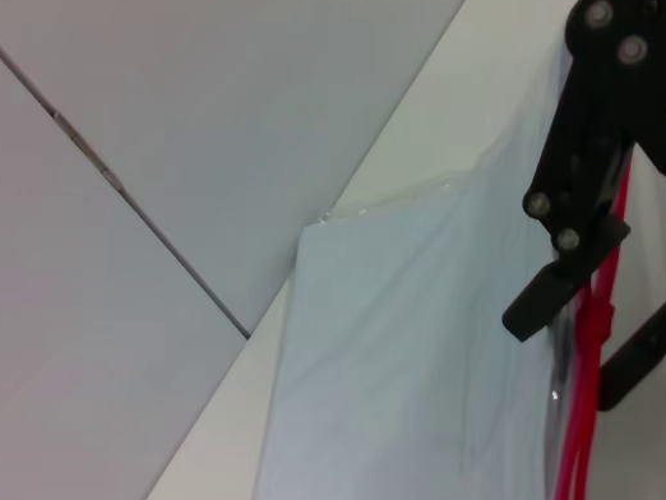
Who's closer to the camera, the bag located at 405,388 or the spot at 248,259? the bag located at 405,388
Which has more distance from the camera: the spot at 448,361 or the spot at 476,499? the spot at 448,361
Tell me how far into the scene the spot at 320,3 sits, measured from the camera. about 0.488 m
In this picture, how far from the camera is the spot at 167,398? about 0.420 m
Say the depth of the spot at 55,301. about 0.362 m
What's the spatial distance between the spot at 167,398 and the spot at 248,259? about 0.093 m
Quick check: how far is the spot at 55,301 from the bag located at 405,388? about 0.169 m
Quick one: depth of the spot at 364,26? about 0.526 m
